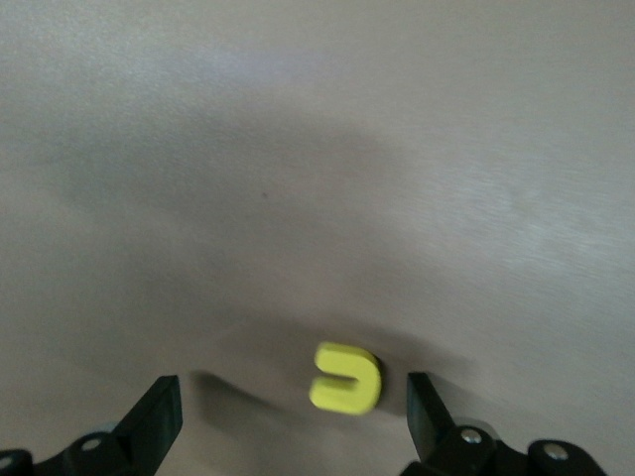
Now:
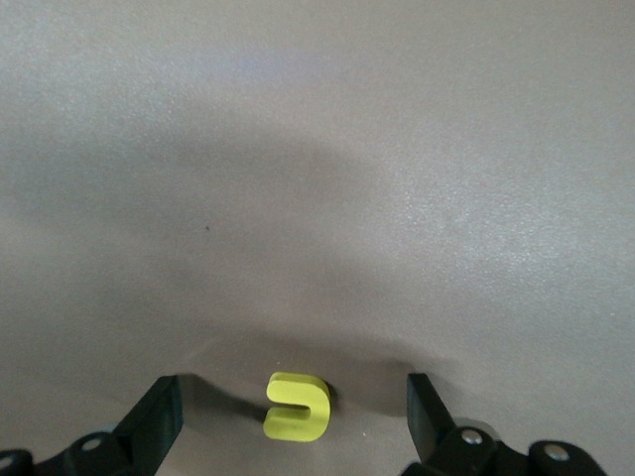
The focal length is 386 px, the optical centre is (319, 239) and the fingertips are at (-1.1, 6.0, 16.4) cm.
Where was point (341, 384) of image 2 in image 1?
[386, 360]
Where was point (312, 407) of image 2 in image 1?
[360, 380]
